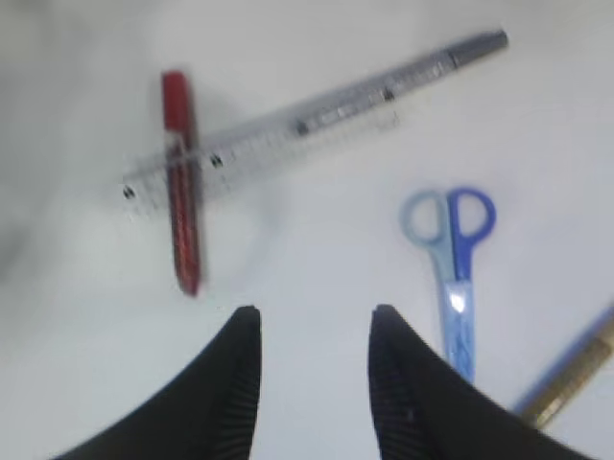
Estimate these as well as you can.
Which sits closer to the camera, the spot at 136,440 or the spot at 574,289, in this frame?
the spot at 136,440
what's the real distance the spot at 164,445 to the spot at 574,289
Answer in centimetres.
about 27.8cm
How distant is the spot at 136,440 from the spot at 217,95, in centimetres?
about 22.9cm
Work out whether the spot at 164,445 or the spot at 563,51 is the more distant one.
the spot at 563,51
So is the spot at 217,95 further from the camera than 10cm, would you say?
yep
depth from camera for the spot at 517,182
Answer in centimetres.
about 27.4cm
